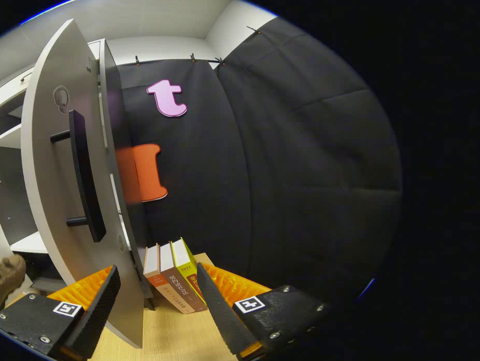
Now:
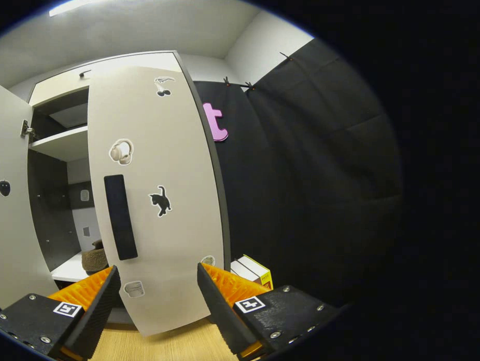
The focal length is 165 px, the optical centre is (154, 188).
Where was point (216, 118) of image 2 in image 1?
[174, 93]
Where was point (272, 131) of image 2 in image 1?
[241, 105]
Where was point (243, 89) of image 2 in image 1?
[213, 64]
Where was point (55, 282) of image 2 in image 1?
[13, 252]
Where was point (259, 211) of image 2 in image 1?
[220, 191]
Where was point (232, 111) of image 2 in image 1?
[194, 87]
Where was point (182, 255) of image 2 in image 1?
hidden
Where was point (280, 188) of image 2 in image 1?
[247, 168]
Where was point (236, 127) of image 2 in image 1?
[198, 102]
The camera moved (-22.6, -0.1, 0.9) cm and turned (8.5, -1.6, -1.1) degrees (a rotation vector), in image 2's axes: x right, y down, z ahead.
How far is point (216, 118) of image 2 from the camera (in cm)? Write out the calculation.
In image 1: (174, 93)
Lens distortion: too large to triangulate
Estimated depth ~ 85.8 cm
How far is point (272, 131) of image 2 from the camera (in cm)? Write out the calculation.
In image 1: (241, 105)
Lens distortion: too large to triangulate
Estimated depth ~ 78.9 cm
